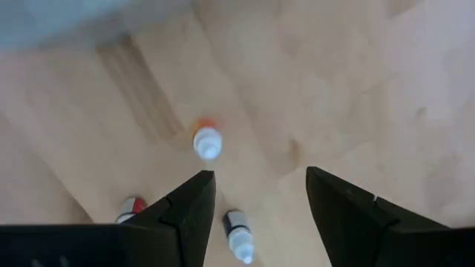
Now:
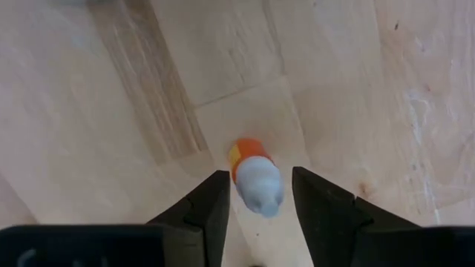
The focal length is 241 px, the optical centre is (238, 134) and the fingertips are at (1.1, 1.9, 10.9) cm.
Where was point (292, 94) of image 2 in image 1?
[233, 87]
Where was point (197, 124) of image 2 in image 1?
[176, 115]
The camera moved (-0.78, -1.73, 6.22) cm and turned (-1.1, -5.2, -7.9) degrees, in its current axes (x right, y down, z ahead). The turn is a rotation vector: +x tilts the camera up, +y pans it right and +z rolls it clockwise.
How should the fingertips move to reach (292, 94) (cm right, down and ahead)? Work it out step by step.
Same point in image 1: (233, 87)
Lens distortion: small
With the camera's turn undone = (233, 87) rotated by (1.1, 5.2, 7.9) degrees = (262, 83)
Disparity in x = 262 − 292 = -30 px
Pixels from centre = 262 − 238 = 24 px
Depth = (focal length × move right − pixels from centre × move ahead) / disparity = (241 × (-0.78) − 24 × 6.22) / (-30) = (-187.98 − 149.28) / (-30) = -337.26 / (-30) = 11.2 cm
Right of the camera = (x − centre x) × depth / focal length = (292 − 238) × 11.2 / 241 = 2.5 cm
Down from the camera = (y − centre y) × depth / focal length = (94 − 134) × 11.2 / 241 = -1.9 cm
Offset = (right, down, depth) − fingertips = (2.5, -1.9, 11.2) − (1.1, 1.9, 10.9) = (1.4, -3.8, 0.3) cm
Between the fingers? no
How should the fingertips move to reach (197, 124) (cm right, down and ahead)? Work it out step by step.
Same point in image 1: (176, 115)
Lens distortion: small
With the camera's turn undone = (176, 115) rotated by (1.1, 5.2, 7.9) degrees = (202, 104)
Disparity in y = 104 − 124 = -20 px
Pixels from centre = 104 − 134 = -30 px
Depth = (focal length × move down − pixels from centre × move ahead) / disparity = (241 × (-1.73) − (-30) × 6.22) / (-20) = (-416.93 − (-186.6)) / (-20) = -230.33 / (-20) = 11.5 cm
Right of the camera = (x − centre x) × depth / focal length = (197 − 238) × 11.5 / 241 = -2.0 cm
Down from the camera = (y − centre y) × depth / focal length = (124 − 134) × 11.5 / 241 = -0.5 cm
Offset = (right, down, depth) − fingertips = (-2.0, -0.5, 11.5) − (1.1, 1.9, 10.9) = (-3.1, -2.4, 0.6) cm
Between the fingers? no
